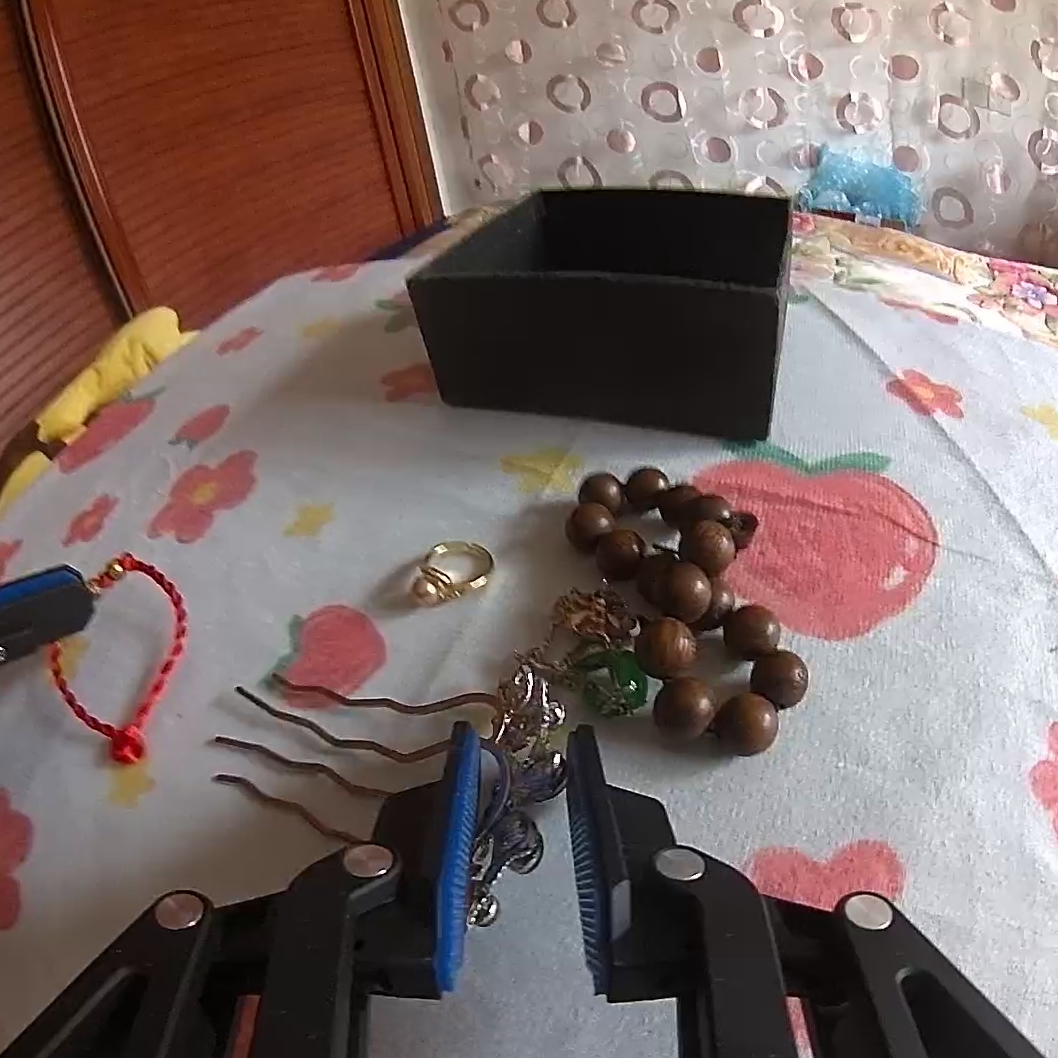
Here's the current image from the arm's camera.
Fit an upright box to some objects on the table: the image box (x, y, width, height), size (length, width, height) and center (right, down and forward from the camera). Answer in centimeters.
1. brown wooden bead bracelet: [566, 467, 242, 289], [8.7, 4.1, 2.3], [3.8, 1.3, 14.5] cm

